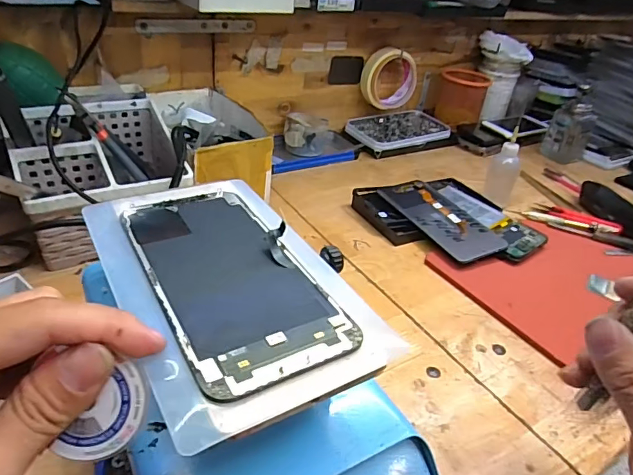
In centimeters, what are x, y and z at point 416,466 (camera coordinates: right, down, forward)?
(5.1, 11.7, 23.7)

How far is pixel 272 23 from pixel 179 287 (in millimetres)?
492

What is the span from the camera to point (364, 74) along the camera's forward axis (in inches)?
28.56

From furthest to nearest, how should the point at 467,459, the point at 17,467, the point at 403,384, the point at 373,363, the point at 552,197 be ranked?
the point at 552,197, the point at 403,384, the point at 467,459, the point at 373,363, the point at 17,467

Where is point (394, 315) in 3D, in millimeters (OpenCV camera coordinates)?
(73, 72, 432)

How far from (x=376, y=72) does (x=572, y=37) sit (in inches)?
18.53

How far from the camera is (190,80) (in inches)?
23.59

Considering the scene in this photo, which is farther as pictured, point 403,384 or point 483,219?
point 483,219

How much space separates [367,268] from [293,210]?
132 mm

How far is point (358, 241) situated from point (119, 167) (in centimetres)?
26.4

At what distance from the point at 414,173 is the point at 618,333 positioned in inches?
19.08

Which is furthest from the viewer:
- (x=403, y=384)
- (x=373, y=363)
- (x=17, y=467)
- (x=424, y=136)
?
(x=424, y=136)

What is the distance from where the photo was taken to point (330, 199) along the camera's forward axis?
0.600 meters

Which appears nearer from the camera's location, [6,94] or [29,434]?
[29,434]

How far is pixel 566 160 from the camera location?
76.2cm

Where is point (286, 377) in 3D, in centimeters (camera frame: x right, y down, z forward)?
(-1.2, 5.7, 18.8)

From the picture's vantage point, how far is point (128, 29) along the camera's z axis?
529mm

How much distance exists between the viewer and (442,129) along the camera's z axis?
0.782m

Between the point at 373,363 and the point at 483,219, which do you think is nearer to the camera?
the point at 373,363

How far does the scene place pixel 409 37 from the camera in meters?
0.743

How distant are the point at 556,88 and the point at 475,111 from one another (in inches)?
7.61

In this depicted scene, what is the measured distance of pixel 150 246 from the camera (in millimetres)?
254

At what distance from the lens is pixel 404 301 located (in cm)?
45.1
